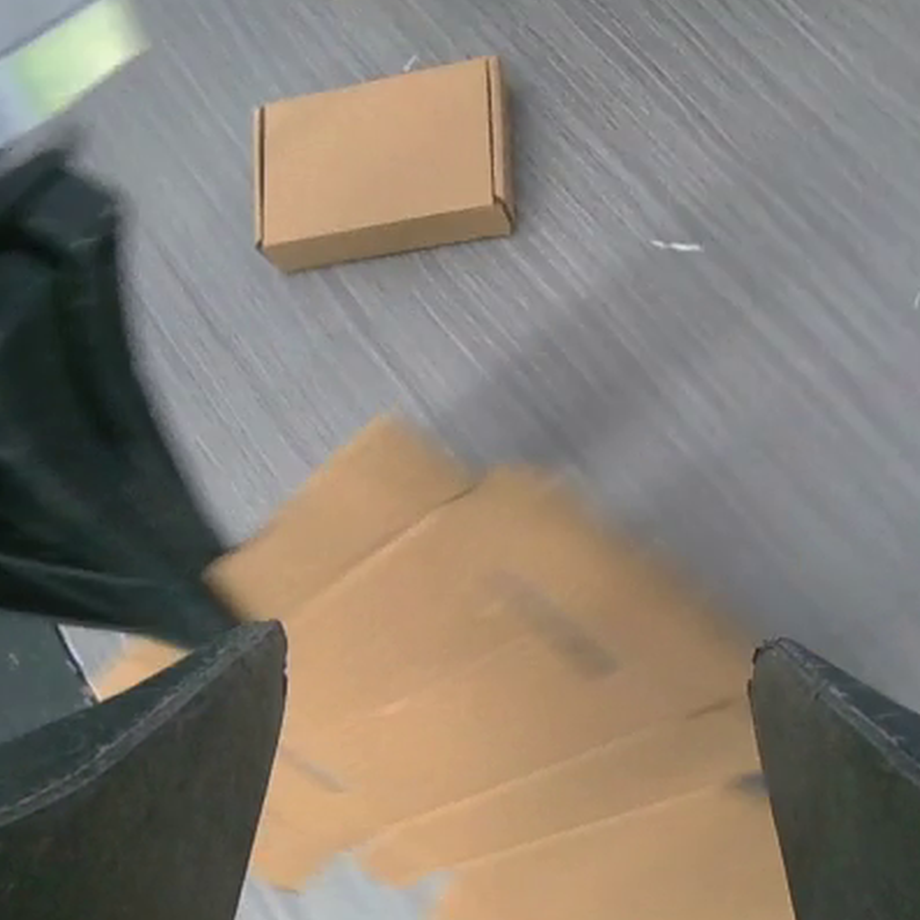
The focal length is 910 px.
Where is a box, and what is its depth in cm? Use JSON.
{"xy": [392, 165], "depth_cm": 44.6}
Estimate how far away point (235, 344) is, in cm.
48.2
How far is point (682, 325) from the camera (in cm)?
42.7
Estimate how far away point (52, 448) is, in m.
0.176
